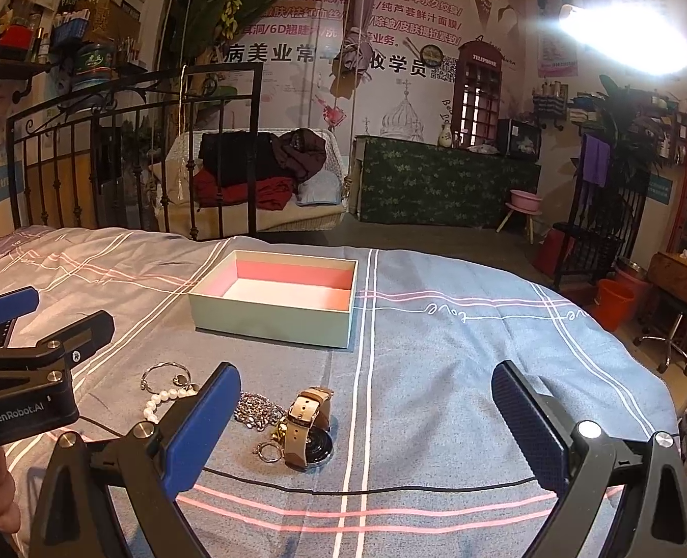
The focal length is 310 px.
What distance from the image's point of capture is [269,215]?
157.0cm

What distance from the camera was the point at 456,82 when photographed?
8.475 ft

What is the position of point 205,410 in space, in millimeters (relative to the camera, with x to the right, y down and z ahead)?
(-42, 39, 82)

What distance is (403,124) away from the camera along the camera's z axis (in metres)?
2.733

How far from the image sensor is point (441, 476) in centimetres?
19.1

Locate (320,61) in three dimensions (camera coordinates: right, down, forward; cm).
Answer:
(-23.9, -195.4, 232.8)

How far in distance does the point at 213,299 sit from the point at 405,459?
268 mm

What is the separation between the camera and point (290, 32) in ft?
7.034

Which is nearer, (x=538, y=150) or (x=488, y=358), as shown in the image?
(x=488, y=358)

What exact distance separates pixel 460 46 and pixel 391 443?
3522 millimetres

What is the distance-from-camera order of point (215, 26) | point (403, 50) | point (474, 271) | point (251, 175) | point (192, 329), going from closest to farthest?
point (192, 329) < point (474, 271) < point (251, 175) < point (215, 26) < point (403, 50)

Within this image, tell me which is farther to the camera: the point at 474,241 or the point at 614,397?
the point at 474,241

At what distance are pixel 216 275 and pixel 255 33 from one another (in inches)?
110.90

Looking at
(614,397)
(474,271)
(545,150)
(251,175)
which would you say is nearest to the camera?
(614,397)

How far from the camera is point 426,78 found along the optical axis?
2541 mm

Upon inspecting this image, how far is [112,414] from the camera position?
0.213 meters

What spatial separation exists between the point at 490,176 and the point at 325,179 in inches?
70.44

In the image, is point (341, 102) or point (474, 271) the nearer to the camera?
point (474, 271)

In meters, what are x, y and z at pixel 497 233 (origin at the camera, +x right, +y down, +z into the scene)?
(1.468, -0.434, 2.715)

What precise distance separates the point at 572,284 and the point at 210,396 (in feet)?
7.449

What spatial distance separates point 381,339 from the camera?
14.80 inches

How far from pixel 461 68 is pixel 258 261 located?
3.186 metres

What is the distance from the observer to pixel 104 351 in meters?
0.304
